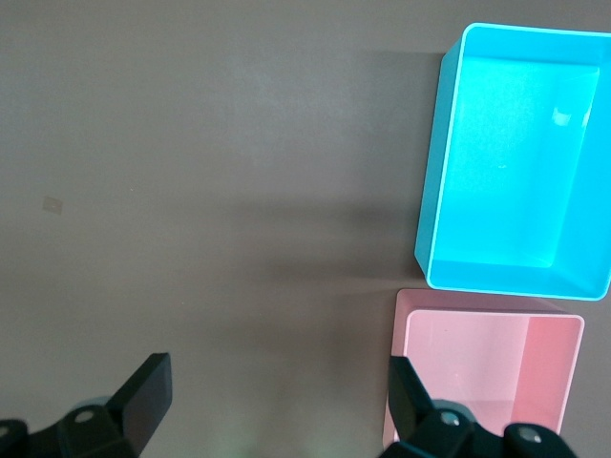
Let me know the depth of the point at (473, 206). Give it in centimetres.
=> ~56.1 cm
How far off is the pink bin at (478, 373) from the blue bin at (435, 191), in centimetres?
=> ~35.0 cm
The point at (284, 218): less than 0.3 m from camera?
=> no
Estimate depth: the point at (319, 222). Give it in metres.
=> ~0.570 m
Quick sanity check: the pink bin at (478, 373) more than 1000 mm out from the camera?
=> no
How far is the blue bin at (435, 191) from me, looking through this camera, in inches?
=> ~18.9 in
